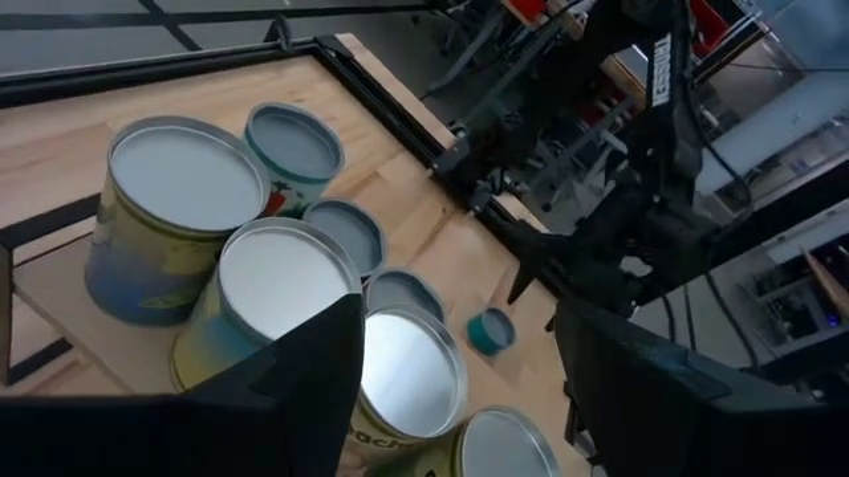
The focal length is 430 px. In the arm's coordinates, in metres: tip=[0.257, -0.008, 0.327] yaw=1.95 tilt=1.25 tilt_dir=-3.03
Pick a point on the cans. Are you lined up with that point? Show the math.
Cans: at (287, 286)
Spot straight below the gripper: below the image
Error right in the image ≈ -0.024 m
Error up in the image ≈ 0.050 m
Image right, in the arm's axes = (cos(yaw), sin(yaw)) = (cos(1.95), sin(1.95)) = (-0.370, 0.929)
Image up, in the arm's axes = (-sin(yaw), cos(yaw)) = (-0.929, -0.370)
Move = error right · image right + error up · image up = -0.024 · (-0.370, 0.929) + 0.050 · (-0.929, -0.370) = (-0.038, -0.041) m
Goal = tip + move = (0.257, -0.008) + (-0.038, -0.041) = (0.219, -0.049) m
Distance to move = √((-0.038)² + (-0.041)²) = 0.056 m
Lined up (within 0.02 m)? 0.056 ≥ 0.02, so no
